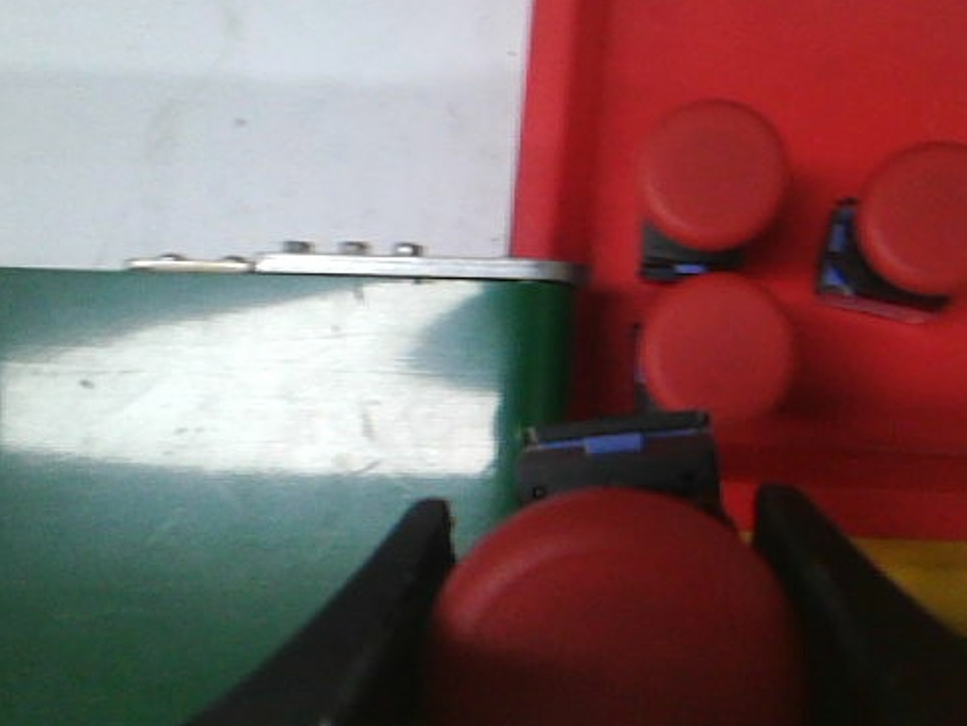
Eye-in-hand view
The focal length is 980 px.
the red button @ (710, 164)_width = 35 mm
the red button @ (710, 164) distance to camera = 237 mm
